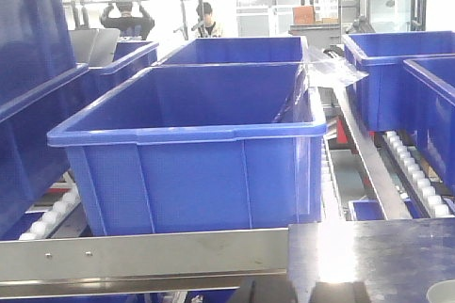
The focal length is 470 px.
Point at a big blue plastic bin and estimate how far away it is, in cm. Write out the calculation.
Pixel: (188, 148)
Edge pixels: (68, 153), (320, 141)
Size in the image = √((320 - 68)² + (153 - 141)²) = 252 px
Actual size ≈ 32.0 cm
Distance = focal length · actual size / size in the image = 470 · 32.0 / 252 = 59.7 cm
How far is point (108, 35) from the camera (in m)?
1.31
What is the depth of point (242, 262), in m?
0.66
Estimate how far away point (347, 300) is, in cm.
10.8
